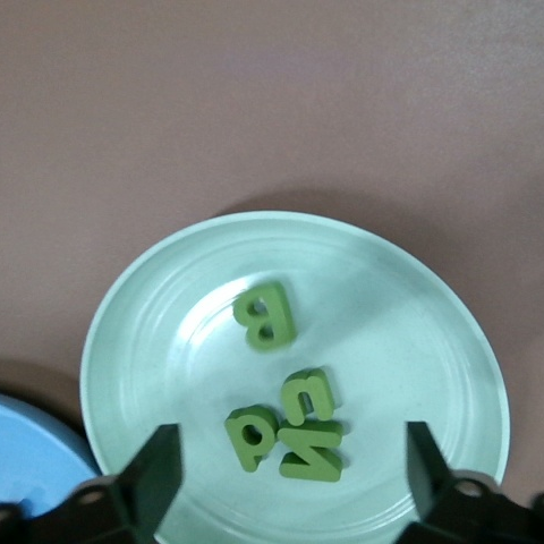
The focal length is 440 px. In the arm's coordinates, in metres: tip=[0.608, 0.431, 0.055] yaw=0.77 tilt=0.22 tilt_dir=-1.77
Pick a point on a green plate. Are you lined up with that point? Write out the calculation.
Green plate: at (404, 354)
Spot straight below the gripper: (318, 376)
Gap right in the image ≈ 0.039 m
Gap up in the image ≈ 0.012 m
Image right, in the arm's axes = (cos(yaw), sin(yaw)) = (cos(0.77), sin(0.77)) = (0.718, 0.696)
Image up, in the arm's axes = (-sin(yaw), cos(yaw)) = (-0.696, 0.718)
Move = gap right × image right + gap up × image up = 0.039 × (0.718, 0.696) + 0.012 × (-0.696, 0.718) = (0.020, 0.036) m
New position = tip + move = (0.608, 0.431) + (0.020, 0.036) = (0.628, 0.467) m
Distance to move = √(0.020² + 0.036²) = 0.041 m
Lined up (within 0.02 m)? 0.041 ≥ 0.02, so no
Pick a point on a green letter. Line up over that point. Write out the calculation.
Green letter: at (262, 311)
Spot straight below the gripper: (318, 376)
Gap right in the image ≈ -0.026 m
Gap up in the image ≈ 0.031 m
Image right, in the arm's axes = (cos(yaw), sin(yaw)) = (cos(0.77), sin(0.77)) = (0.718, 0.696)
Image up, in the arm's axes = (-sin(yaw), cos(yaw)) = (-0.696, 0.718)
Move = gap right × image right + gap up × image up = -0.026 × (0.718, 0.696) + 0.031 × (-0.696, 0.718) = (-0.040, 0.004) m
New position = tip + move = (0.608, 0.431) + (-0.040, 0.004) = (0.568, 0.435) m
Distance to move = √((-0.040)² + 0.004²) = 0.040 m
Lined up before the move (within 0.02 m)? 0.040 ≥ 0.02, so no
